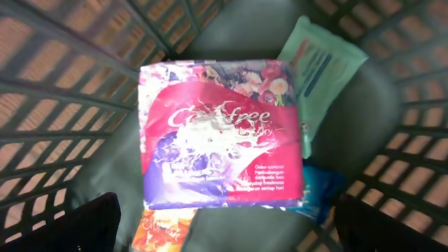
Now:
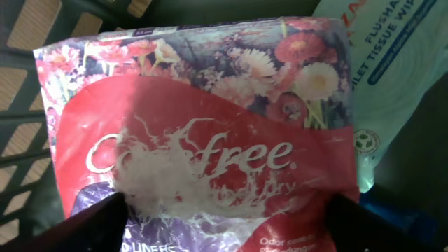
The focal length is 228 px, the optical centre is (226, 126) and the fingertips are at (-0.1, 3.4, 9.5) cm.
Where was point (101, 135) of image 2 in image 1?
[177, 109]
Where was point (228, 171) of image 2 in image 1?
[242, 122]
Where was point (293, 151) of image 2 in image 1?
[270, 115]
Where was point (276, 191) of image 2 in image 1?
[264, 133]
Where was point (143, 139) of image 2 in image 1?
[202, 109]
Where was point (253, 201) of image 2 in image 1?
[253, 134]
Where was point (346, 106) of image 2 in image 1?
[292, 97]
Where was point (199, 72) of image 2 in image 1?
[228, 81]
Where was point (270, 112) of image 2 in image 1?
[259, 99]
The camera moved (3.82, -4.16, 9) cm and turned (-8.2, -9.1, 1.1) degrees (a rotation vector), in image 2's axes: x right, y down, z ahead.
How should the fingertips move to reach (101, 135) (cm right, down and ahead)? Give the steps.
In image 1: (177, 109)
Lens distortion: small
Corrected for the turn = (177, 109) rotated by (8.2, 9.1, -1.1) degrees = (213, 77)
Parallax in x = 213 - 101 = 112 px
Pixels from centre = 213 - 226 = -13 px
Depth = (focal length * move right - pixels from centre * move ahead) / parallax = (228 * 3.82 - (-13) * 9) / 112 = (870.96 - (-117)) / 112 = 987.96 / 112 = 8.8 cm
Right of the camera = (x - centre x) * depth / focal length = (101 - 226) * 8.8 / 228 = -4.8 cm
Down from the camera = (y - centre y) * depth / focal length = (135 - 126) * 8.8 / 228 = 0.3 cm
Offset = (right, down, depth) - fingertips = (-4.8, 0.3, 8.8) - (-0.1, 3.4, 9.5) = (-4.7, -3.1, -0.7) cm
Between the fingers? no
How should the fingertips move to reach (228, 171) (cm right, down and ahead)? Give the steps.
In image 1: (242, 122)
Lens distortion: small
Corrected for the turn = (242, 122) rotated by (8.2, 9.1, -1.1) degrees = (279, 88)
Parallax in y = 88 - 171 = -83 px
Pixels from centre = 88 - 126 = -38 px
Depth = (focal length * move down - pixels from centre * move ahead) / parallax = (228 * (-4.16) - (-38) * 9) / (-83) = (-948.48 - (-342)) / (-83) = -606.48 / (-83) = 7.3 cm
Right of the camera = (x - centre x) * depth / focal length = (228 - 226) * 7.3 / 228 = 0.1 cm
Down from the camera = (y - centre y) * depth / focal length = (171 - 126) * 7.3 / 228 = 1.4 cm
Offset = (right, down, depth) - fingertips = (0.1, 1.4, 7.3) - (-0.1, 3.4, 9.5) = (0.2, -2.0, -2.2) cm
Between the fingers? no
